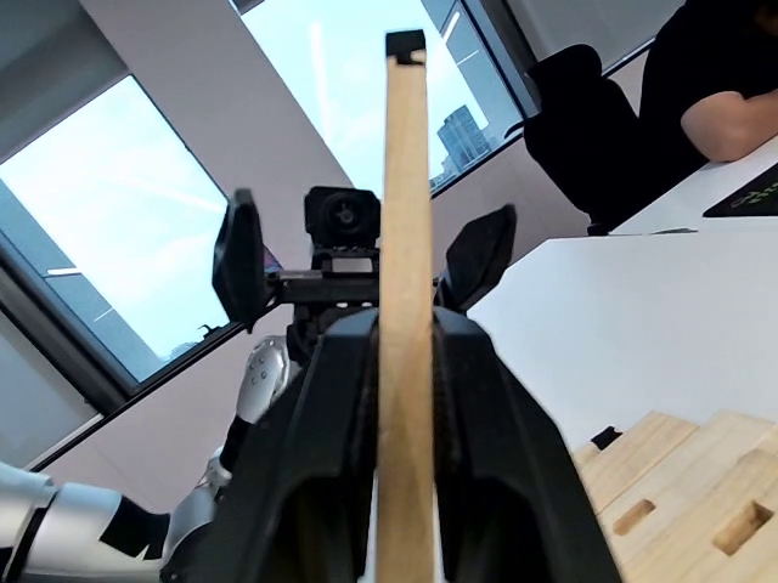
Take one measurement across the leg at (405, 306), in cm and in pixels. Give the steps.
Physical span ≈ 1.2 cm
Opposite edges: (379, 306), (432, 306)
Apparent span = 432 - 379 = 53 px
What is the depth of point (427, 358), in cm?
8.1
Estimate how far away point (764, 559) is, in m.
0.17
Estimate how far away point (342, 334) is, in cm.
7.9
